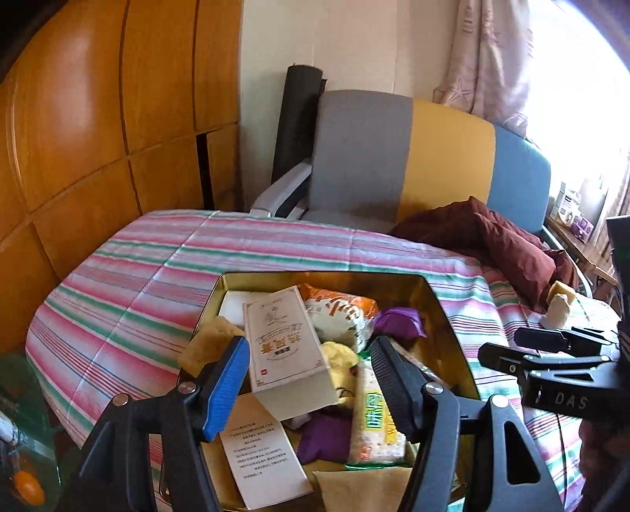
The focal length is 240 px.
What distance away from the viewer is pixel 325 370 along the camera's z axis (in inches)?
5.51

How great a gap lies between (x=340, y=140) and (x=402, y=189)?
1.029 ft

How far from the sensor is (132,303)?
31.1 centimetres

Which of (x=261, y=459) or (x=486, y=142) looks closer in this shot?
(x=261, y=459)

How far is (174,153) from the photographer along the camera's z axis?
2.473ft

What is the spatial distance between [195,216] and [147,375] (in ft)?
1.358

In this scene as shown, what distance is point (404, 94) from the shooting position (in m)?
0.854

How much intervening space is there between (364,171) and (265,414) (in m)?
0.920

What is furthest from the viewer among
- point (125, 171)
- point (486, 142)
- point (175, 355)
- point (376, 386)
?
point (486, 142)

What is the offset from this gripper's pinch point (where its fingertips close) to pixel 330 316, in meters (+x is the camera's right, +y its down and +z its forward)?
(0.022, 0.007, 0.113)

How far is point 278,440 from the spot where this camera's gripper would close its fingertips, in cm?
9.3

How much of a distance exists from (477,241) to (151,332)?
62.5 centimetres

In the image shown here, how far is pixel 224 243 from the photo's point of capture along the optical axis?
17.45 inches

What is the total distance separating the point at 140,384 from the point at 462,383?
14.11 inches

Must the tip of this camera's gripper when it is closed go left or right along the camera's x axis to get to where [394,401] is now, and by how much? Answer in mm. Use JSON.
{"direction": "right", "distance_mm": 33}

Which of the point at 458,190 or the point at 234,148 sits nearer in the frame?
the point at 458,190

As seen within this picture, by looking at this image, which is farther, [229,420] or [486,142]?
[486,142]

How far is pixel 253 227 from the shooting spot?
48.9cm

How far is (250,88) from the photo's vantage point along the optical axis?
39.00 inches

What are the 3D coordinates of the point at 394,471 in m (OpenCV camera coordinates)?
(0.060, 0.138, 0.121)

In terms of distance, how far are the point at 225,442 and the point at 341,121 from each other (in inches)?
40.34

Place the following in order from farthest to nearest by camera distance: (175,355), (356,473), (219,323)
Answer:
(175,355), (219,323), (356,473)

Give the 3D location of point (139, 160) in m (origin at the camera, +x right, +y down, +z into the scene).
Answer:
(-0.572, -0.387, 0.598)

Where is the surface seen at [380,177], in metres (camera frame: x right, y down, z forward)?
(0.279, -0.386, 0.871)

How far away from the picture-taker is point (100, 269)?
368mm

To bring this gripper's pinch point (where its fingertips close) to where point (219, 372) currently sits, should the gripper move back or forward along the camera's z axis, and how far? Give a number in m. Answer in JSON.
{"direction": "back", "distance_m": 0.045}

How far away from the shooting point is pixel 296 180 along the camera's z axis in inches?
31.23
